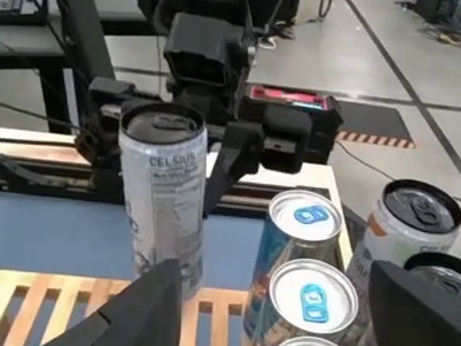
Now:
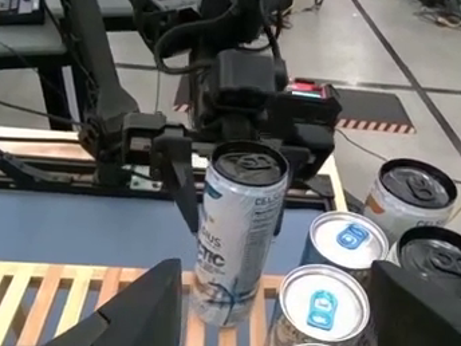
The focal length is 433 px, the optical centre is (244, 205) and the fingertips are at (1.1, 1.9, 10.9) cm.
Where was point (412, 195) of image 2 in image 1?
[415, 218]
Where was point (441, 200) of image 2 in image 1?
[446, 225]
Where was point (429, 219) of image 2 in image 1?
[433, 244]
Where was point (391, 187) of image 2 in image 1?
[394, 208]
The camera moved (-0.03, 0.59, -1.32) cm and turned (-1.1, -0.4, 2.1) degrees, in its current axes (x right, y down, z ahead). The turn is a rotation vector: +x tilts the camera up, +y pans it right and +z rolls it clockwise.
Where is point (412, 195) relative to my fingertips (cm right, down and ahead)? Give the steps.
In image 1: (415, 218)
Lens distortion: small
Without the rotation = (415, 218) rotated by (1.1, 0.4, -2.1) degrees = (419, 203)
Disparity in y = 203 - 195 = 8 px, too small to triangulate
Depth ≈ 29.1 cm
Right of the camera = (x - centre x) × depth / focal length = (412 - 244) × 29.1 / 433 = 11.3 cm
Down from the camera = (y - centre y) × depth / focal length = (195 - 205) × 29.1 / 433 = -0.7 cm
Offset = (right, down, depth) - fingertips = (11.3, -0.7, 29.1) - (1.1, 1.9, 10.9) = (10.2, -2.6, 18.2) cm
Between the fingers? no
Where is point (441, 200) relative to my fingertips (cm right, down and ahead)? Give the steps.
In image 1: (446, 225)
Lens distortion: small
Without the rotation = (446, 225) rotated by (1.1, 0.4, -2.1) degrees = (450, 209)
Disparity in x = 450 - 441 = 9 px, too small to triangulate
Depth ≈ 28.9 cm
Right of the camera = (x - centre x) × depth / focal length = (441 - 244) × 28.9 / 433 = 13.1 cm
Down from the camera = (y - centre y) × depth / focal length = (200 - 205) × 28.9 / 433 = -0.3 cm
Offset = (right, down, depth) - fingertips = (13.1, -0.3, 28.9) - (1.1, 1.9, 10.9) = (12.0, -2.2, 18.0) cm
Between the fingers? no
